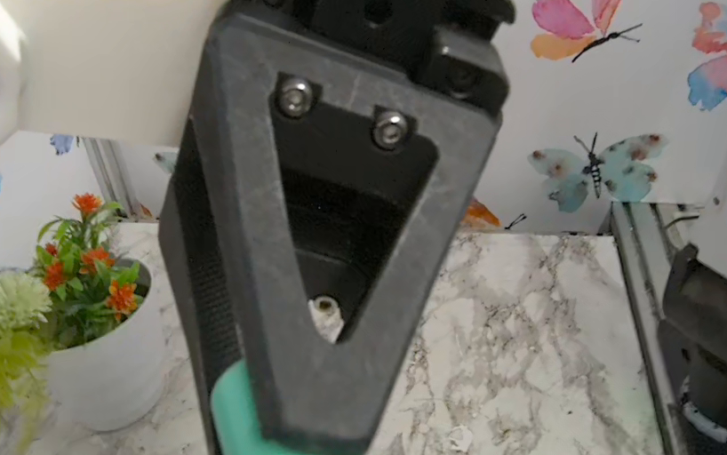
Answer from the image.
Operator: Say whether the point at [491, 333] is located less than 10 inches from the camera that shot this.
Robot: no
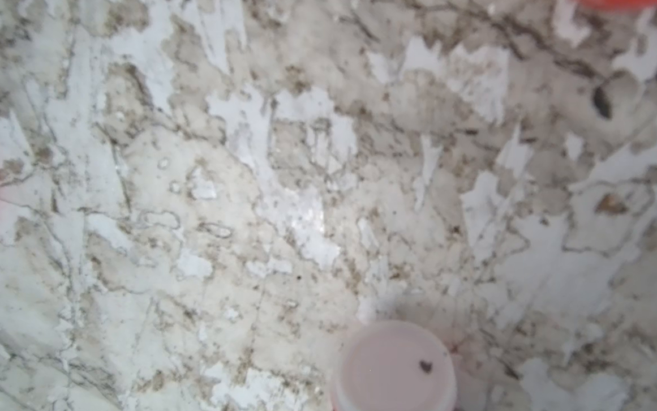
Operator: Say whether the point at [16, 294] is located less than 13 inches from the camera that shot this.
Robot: yes
